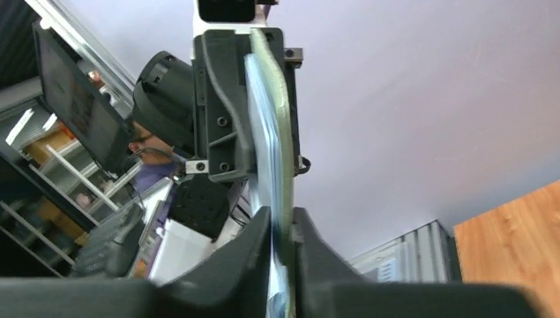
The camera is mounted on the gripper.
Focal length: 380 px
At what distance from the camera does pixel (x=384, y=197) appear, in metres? 0.713 metres
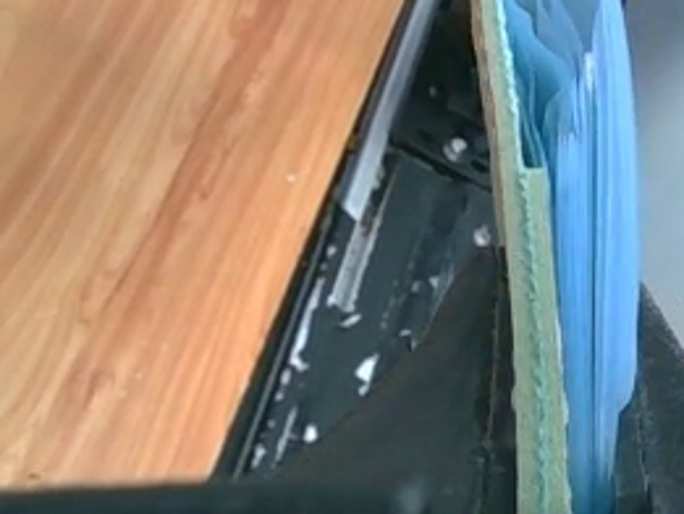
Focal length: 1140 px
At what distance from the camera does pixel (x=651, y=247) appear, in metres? 0.676 metres
